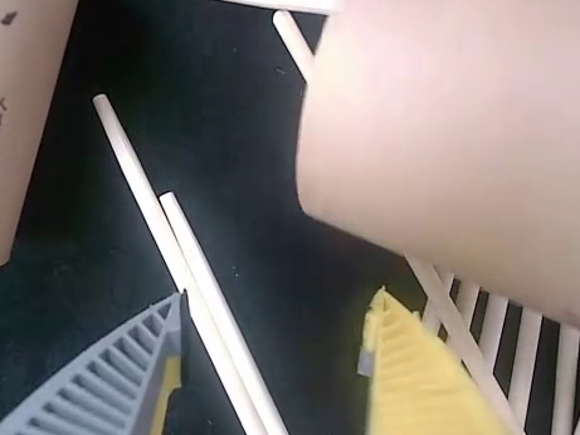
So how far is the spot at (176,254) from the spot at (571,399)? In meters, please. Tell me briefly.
Straight-line distance, the spot at (176,254) to the spot at (571,399): 0.124 m.
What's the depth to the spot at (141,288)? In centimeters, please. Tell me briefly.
The distance from the camera to the spot at (141,288) is 17.1 cm.
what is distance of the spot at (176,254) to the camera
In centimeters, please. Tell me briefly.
The spot at (176,254) is at a depth of 16.9 cm.
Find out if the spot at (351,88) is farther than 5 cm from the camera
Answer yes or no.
yes
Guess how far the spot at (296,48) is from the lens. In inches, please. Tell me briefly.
Measured from the camera, the spot at (296,48) is 6.9 in away.
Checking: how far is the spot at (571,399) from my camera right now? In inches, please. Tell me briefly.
In this image, the depth of the spot at (571,399) is roughly 6.9 in.
